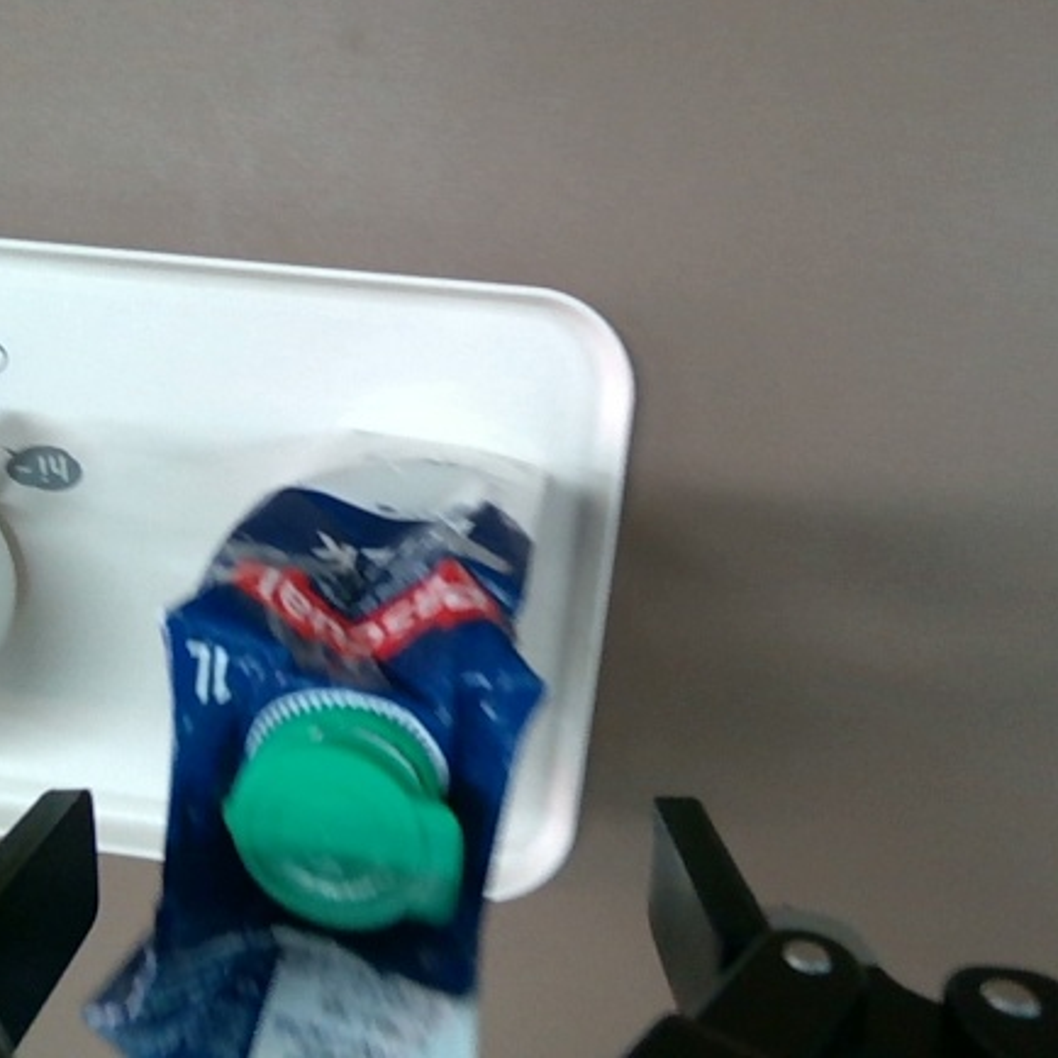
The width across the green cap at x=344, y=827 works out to 3.4 centimetres.
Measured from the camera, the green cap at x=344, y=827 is 13.8 centimetres away.
